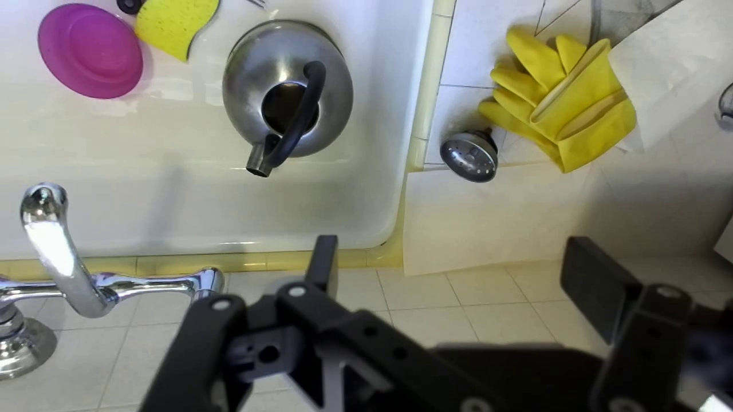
**Question:** Of the two, the grey metal kettle near 244,94 and the pale paper sheet near 487,221, which is closest to the camera?
**Answer:** The grey metal kettle.

**Question:** Need depth of the pink bowl near 94,55 from the camera. (in metres)
**Answer:** 0.591 metres.

**Question:** In terms of distance to the camera, which is greater: pixel 452,84 or the white sink near 189,206?
**Answer:** The white sink near 189,206.

**Question:** How much distance separates the camera from the metal sink strainer near 469,155 in metres?
**Answer:** 0.549 metres.

**Question:** which is deeper the yellow sponge near 174,26 or pixel 320,330
**Answer:** The yellow sponge near 174,26.

**Question:** distance from camera to pixel 178,62 in metres?
**Answer:** 0.608 metres.

